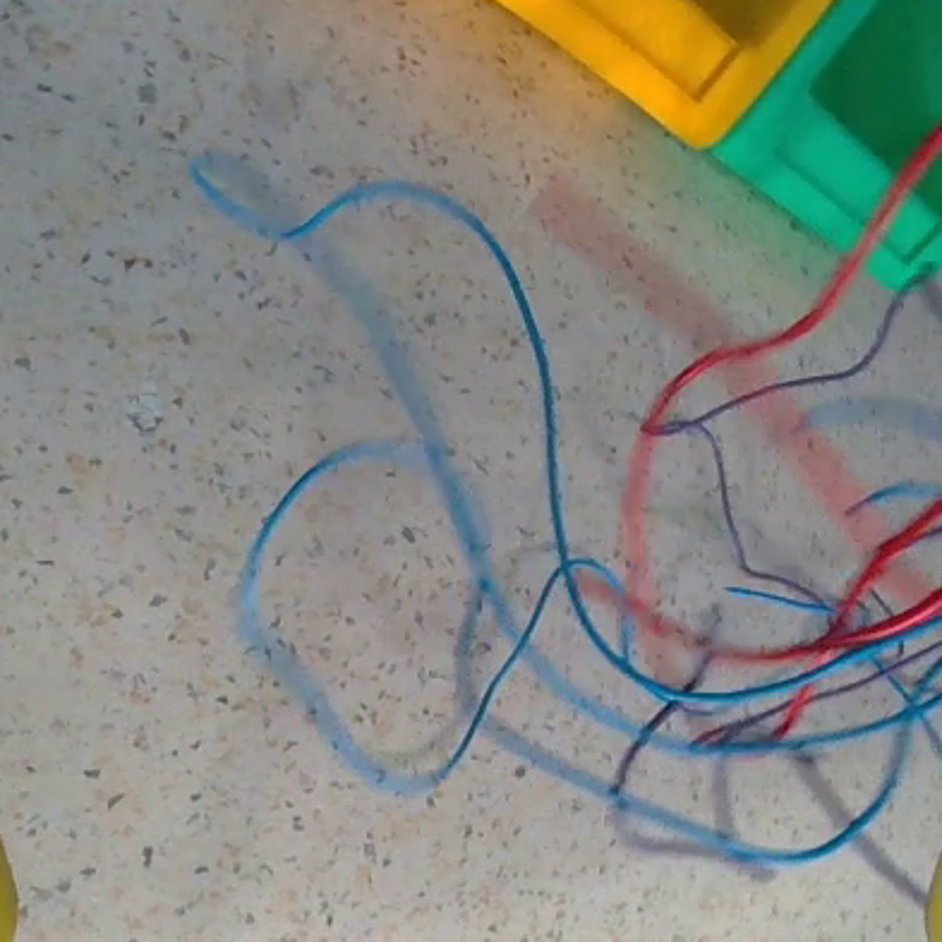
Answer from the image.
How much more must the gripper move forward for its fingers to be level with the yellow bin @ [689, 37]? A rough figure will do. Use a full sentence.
The approach depth from the fingertips to the yellow bin @ [689, 37] is about 0.22 m.
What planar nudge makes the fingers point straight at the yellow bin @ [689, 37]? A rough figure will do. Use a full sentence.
Pointing the fingers straight at the yellow bin @ [689, 37] calls for a shift of 0.06 m to the right and 0.08 m up.
